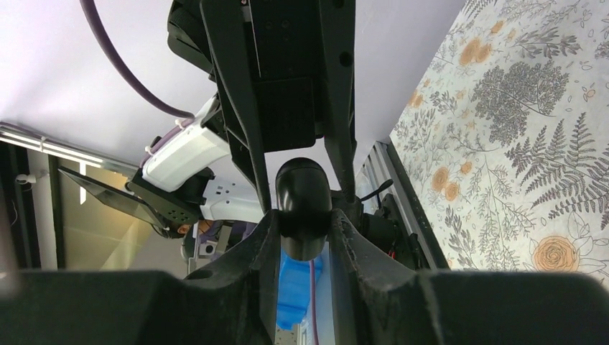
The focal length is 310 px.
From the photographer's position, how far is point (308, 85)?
0.650 feet

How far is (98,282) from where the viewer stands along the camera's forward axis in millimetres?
33

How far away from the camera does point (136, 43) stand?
0.66 metres

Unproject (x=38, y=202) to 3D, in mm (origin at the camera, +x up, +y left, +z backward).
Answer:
(-233, 2383, -2718)

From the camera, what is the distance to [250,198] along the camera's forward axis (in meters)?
0.51

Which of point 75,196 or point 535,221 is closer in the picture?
point 535,221

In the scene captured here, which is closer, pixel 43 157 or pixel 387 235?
pixel 387 235

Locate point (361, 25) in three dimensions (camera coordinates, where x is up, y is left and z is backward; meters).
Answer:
(0.312, -0.112, -0.642)

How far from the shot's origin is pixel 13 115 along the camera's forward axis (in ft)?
2.51

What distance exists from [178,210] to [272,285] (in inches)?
16.85

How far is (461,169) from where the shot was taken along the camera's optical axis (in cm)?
44.2

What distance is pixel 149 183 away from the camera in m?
0.46

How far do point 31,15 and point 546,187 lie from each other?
93.4 cm

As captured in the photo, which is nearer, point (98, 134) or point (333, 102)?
point (333, 102)

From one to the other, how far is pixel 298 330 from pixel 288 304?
99 mm

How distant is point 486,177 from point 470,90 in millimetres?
163

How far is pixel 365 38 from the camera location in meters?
0.66

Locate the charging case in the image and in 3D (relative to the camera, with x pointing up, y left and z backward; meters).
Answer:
[303, 190], at (-0.006, 0.002, -0.126)
